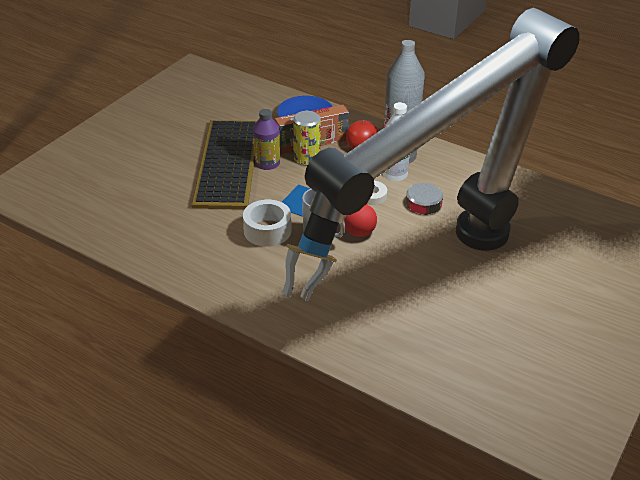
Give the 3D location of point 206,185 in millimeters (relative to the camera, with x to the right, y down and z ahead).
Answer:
(-270, -130, 2051)

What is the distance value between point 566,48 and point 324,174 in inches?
21.11

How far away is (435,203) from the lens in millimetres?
1976

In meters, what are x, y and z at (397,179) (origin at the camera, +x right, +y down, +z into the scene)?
(0.188, -0.147, 2.090)

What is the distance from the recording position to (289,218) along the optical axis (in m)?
1.91

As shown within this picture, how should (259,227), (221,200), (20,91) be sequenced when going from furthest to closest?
1. (20,91)
2. (221,200)
3. (259,227)

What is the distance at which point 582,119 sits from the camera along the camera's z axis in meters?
3.44

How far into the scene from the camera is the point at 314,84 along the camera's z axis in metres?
3.62

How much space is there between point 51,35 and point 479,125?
1.99 m

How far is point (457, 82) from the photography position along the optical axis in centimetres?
162.9

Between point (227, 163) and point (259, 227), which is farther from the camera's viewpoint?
point (227, 163)

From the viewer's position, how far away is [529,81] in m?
1.70

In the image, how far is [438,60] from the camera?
378.8 centimetres

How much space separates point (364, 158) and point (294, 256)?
0.730 feet

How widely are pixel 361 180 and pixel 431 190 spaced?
48.0 cm

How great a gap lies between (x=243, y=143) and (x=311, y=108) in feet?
0.83

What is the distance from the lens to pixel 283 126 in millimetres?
2123

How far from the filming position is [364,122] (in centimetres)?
214.8

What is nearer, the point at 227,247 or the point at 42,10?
the point at 227,247

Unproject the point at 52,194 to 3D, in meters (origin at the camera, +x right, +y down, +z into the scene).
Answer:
(-0.633, -0.108, 2.042)

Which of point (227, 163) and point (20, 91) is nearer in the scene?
point (227, 163)

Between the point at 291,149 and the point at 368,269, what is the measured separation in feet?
1.54

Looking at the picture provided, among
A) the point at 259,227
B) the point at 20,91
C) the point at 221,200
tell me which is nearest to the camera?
the point at 259,227
